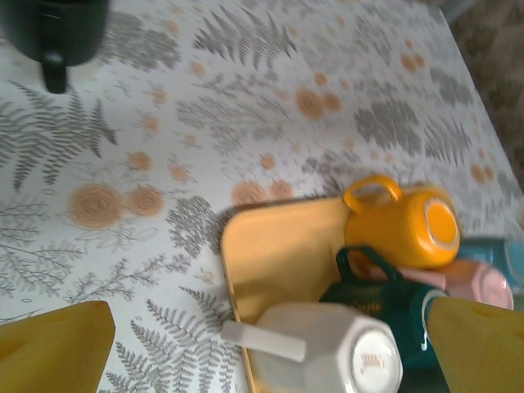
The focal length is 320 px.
Input: If the image were spun half a turn in its own plane, would the orange mug at <402, 225> lie to the right or left of the black mug at <58, 29>?
1) right
2) left
Output: 2)
Input: From the camera's view, would pushing the orange mug at <402, 225> on its left side make it slide toward the black mug at <58, 29>?
1) no
2) yes
Output: 1)
Input: If you rotated this photo by 180 degrees, would the orange mug at <402, 225> be the higher of the two, compared with the white mug at <327, 348>?
1) no
2) yes
Output: 1)
